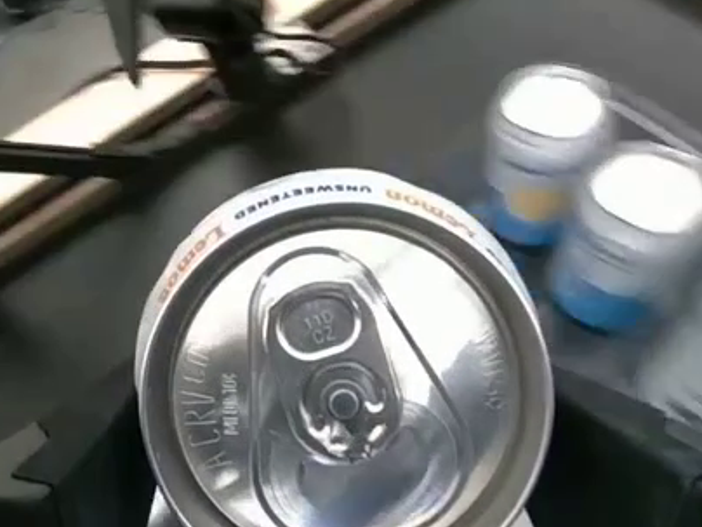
**Question:** Give me the depth of point [287, 406].
**Answer:** 8.0 centimeters

**Question:** In the actual world, the blue-and-silver soda can seen at [339, 374] is how far from point [275, 160]?
**Answer:** 49.3 centimeters

**Question:** Please compare the blue-and-silver soda can seen at [339, 374] and point [275, 160] and say which is nearer to the camera.
**Answer:** The blue-and-silver soda can seen at [339, 374]

**Question:** Which is closer to the camera if you compare point [367, 289] and point [423, 89]?
**Answer:** Point [367, 289]

**Question:** Please tell me the depth of point [577, 482] as seen from the camera.
**Answer:** 7.9 centimeters

